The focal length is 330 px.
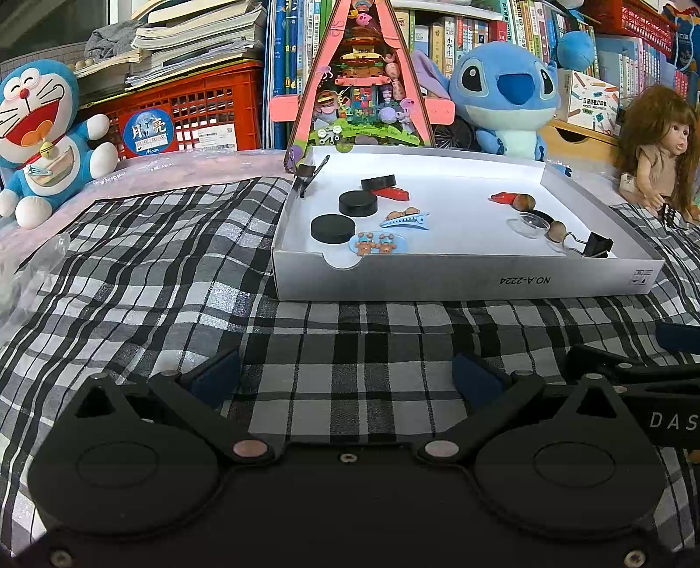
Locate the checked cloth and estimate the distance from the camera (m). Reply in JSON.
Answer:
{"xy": [131, 271], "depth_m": 0.201}

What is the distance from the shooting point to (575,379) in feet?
0.43

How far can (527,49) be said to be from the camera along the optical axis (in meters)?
0.39

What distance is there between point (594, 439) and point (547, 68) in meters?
0.43

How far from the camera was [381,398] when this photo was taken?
135mm

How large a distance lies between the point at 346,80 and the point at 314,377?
32.0cm

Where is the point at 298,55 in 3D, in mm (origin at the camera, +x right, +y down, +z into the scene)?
(-67, -299, 368)

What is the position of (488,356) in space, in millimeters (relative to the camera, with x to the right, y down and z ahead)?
(71, 41, 150)

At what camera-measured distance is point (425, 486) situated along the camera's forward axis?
0.05 m

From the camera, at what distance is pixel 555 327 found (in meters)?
0.16

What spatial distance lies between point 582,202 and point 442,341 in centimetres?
25.9

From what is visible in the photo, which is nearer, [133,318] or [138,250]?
[133,318]

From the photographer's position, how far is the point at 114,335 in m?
0.15

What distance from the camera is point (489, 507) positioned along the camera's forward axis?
4.1cm

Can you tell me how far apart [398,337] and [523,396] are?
0.09 m

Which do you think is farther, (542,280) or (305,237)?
(305,237)

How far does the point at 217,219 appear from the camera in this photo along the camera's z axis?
23.8cm

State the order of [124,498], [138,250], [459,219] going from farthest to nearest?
[459,219] → [138,250] → [124,498]

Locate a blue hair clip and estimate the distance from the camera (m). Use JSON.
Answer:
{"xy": [405, 221], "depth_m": 0.248}
